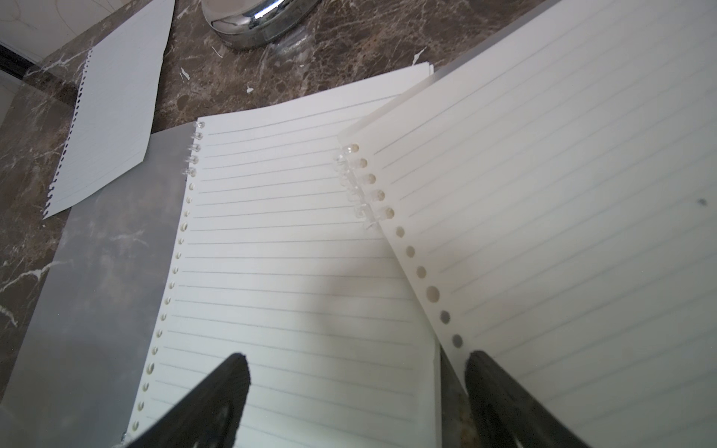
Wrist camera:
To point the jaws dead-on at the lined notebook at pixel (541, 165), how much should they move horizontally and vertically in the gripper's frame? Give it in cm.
right by 8 cm, up by 6 cm
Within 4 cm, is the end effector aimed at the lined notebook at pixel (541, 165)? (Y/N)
N
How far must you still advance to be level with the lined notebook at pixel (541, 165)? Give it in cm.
5 cm
